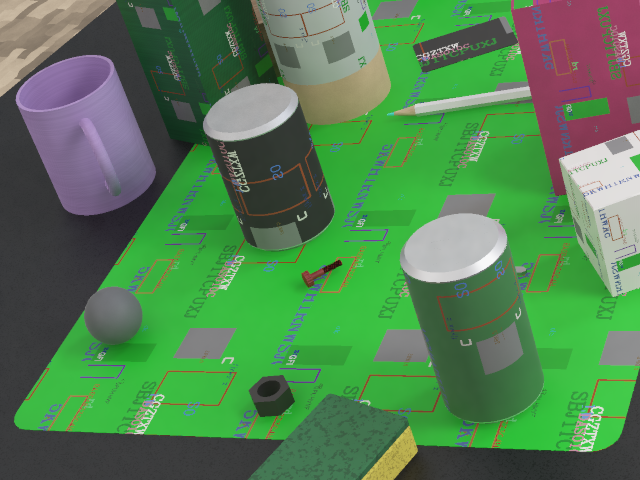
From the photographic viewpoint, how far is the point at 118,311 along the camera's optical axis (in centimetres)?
117.4

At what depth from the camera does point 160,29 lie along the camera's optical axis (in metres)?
1.339

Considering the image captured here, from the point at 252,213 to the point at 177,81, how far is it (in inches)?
7.86

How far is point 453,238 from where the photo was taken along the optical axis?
3.209ft

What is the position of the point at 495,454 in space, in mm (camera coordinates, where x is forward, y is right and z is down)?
(997, 108, 132)

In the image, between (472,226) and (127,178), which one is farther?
(127,178)

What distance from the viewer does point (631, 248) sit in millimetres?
1067

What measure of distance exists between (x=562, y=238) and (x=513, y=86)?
225 millimetres

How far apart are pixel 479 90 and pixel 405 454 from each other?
0.438 m

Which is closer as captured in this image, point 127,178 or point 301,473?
point 301,473

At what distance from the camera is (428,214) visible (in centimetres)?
122.5

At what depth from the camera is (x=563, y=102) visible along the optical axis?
1149 mm

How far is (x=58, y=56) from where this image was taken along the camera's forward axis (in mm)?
1633

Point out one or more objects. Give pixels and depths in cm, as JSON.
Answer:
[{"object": "mug", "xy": [86, 134], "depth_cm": 129.5}]

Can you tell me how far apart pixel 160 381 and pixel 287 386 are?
0.370ft

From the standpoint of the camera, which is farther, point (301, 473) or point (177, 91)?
point (177, 91)

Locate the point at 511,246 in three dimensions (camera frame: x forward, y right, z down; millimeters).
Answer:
(1164, 137, 5)

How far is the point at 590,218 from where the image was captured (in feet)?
3.495
